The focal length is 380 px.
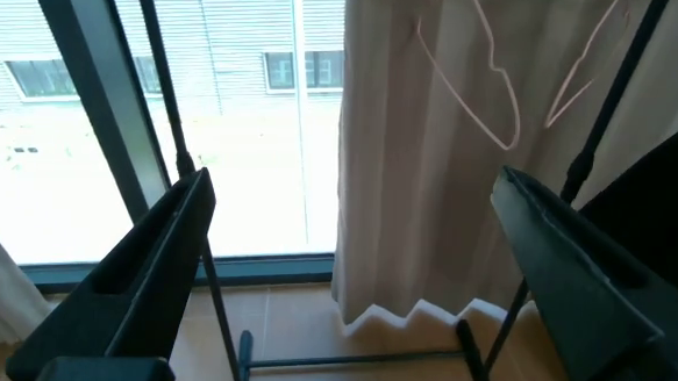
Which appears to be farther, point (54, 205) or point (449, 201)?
point (54, 205)

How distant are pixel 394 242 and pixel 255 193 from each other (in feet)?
1.74

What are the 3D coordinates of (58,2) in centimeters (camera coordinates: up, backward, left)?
(42.6, -84.3, 63.5)

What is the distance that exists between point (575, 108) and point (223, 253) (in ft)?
4.27

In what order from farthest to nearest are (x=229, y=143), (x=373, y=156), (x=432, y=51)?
1. (x=229, y=143)
2. (x=373, y=156)
3. (x=432, y=51)

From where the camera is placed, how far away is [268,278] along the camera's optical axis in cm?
150.4

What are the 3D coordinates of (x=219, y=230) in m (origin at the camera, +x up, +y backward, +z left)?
(-0.156, -1.468, 0.467)

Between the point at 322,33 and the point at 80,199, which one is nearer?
the point at 322,33

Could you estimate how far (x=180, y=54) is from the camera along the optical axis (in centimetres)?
106.5

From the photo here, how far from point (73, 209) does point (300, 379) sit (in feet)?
3.37

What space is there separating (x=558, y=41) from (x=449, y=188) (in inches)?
17.57

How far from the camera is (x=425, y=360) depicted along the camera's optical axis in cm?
129.1

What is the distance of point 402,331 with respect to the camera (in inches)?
54.21

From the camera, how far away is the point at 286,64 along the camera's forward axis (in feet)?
3.59

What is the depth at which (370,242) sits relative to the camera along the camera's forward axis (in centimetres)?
116.8

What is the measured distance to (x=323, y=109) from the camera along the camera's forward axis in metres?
1.19

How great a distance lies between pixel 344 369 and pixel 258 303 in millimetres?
416

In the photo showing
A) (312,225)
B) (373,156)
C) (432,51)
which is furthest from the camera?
(312,225)

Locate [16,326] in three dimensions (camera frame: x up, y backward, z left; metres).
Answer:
(-0.477, -1.276, 1.121)

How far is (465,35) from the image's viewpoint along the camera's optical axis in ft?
2.65

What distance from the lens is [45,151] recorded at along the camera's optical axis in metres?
1.22

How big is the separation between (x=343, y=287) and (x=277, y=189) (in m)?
0.42
